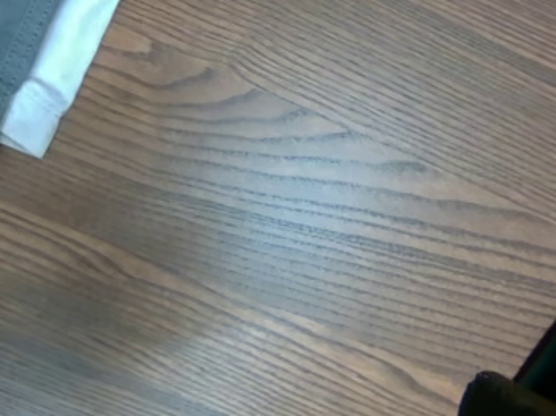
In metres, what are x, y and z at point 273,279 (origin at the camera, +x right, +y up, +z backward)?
(-0.004, -0.044, -0.320)

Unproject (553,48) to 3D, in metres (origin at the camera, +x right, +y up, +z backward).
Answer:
(0.179, 0.105, -0.355)

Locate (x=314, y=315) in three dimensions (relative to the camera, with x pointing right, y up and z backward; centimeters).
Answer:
(2.2, -6.7, -32.6)

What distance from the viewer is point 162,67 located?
304 mm

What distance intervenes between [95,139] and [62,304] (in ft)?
0.330

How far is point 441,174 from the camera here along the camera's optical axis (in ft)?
1.120

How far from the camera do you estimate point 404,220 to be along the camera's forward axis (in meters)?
0.337

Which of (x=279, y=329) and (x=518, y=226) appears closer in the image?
(x=279, y=329)

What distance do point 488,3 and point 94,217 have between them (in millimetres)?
284

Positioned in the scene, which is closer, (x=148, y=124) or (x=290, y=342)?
(x=148, y=124)

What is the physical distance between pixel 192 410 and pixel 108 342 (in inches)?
2.63

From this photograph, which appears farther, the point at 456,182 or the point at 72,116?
the point at 456,182

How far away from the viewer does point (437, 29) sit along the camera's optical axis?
1.112 feet

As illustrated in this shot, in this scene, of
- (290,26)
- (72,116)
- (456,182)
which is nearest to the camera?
(72,116)

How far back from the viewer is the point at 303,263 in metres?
0.324

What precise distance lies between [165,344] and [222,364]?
37 millimetres

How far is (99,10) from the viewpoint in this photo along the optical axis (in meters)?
0.287

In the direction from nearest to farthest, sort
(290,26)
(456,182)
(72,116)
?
(72,116) < (290,26) < (456,182)

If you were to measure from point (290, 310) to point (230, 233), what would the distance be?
0.062 m

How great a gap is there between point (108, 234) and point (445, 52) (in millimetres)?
241

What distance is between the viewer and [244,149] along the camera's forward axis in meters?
0.315

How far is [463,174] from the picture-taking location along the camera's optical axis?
344 millimetres

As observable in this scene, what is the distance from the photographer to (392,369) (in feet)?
1.108
